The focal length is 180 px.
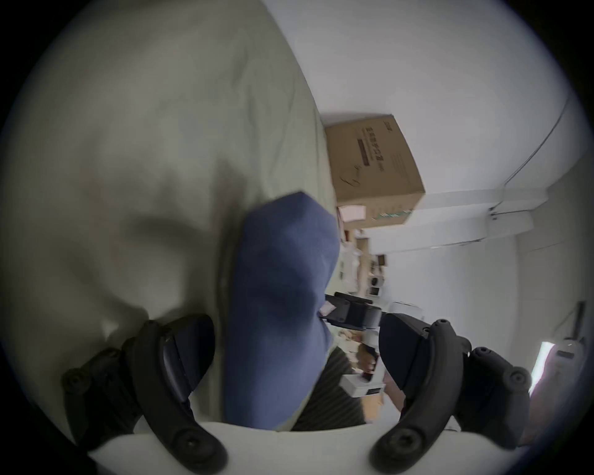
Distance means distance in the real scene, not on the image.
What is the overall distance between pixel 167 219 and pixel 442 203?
2.847 metres

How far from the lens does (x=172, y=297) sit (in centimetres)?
6.5

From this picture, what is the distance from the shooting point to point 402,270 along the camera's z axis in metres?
2.843

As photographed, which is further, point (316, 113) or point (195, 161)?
point (316, 113)

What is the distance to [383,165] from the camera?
0.833m

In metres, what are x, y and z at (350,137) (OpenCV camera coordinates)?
(0.329, -0.625, 0.943)

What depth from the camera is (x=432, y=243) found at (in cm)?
265.5

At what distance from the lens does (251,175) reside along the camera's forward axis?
0.143 metres

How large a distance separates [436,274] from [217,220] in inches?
145.03

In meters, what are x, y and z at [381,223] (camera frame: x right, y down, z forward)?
(0.607, -0.105, 1.172)

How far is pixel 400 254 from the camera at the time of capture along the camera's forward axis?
2917mm

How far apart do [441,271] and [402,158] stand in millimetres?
2946

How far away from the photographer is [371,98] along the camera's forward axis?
773 millimetres

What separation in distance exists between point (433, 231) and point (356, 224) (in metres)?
2.624

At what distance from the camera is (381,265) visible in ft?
9.859

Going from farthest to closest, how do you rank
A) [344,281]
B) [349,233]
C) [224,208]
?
1. [349,233]
2. [344,281]
3. [224,208]

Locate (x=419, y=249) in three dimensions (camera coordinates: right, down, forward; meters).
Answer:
(2.255, 0.211, 2.756)

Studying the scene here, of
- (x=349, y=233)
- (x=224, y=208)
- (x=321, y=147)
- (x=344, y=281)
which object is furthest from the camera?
(x=349, y=233)

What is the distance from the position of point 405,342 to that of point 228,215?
0.130m

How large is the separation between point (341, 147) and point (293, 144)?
0.819 metres

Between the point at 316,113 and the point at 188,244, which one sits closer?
the point at 188,244

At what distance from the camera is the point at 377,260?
3.045 meters

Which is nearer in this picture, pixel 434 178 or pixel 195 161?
pixel 195 161
